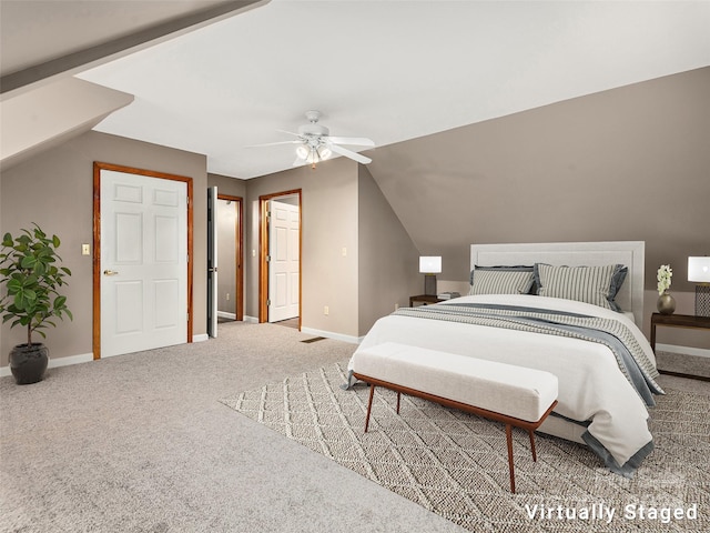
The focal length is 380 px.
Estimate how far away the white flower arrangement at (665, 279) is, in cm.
377.5
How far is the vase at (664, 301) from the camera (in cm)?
371.9
